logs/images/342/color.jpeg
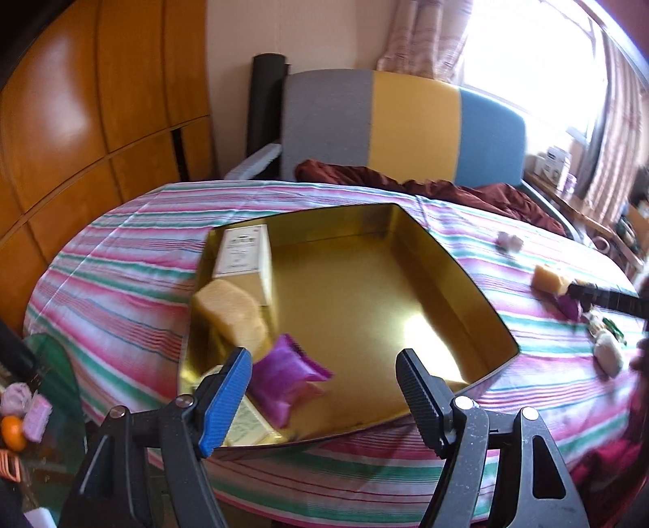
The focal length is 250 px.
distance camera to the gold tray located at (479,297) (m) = 0.214
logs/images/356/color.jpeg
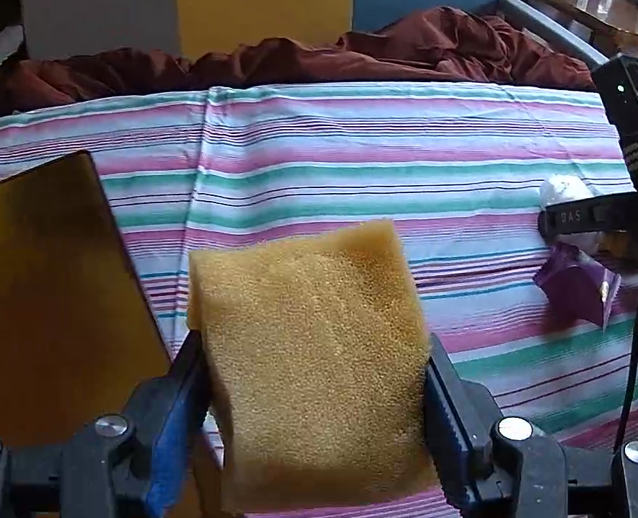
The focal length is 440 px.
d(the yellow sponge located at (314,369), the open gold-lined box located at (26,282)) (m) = 0.251
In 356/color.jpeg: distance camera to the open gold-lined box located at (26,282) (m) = 0.254
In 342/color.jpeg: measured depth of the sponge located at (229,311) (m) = 0.193
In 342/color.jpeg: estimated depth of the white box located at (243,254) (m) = 0.259
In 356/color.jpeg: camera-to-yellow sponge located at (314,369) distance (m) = 0.101
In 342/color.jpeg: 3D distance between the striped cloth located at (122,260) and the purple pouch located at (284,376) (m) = 0.391
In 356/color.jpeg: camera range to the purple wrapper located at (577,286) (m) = 0.245
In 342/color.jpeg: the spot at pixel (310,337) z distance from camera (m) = 0.242
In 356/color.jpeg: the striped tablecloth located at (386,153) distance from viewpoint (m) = 0.364
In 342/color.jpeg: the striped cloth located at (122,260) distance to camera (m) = 0.343
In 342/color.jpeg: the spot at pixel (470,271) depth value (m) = 0.318
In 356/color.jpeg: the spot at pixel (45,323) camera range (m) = 0.236
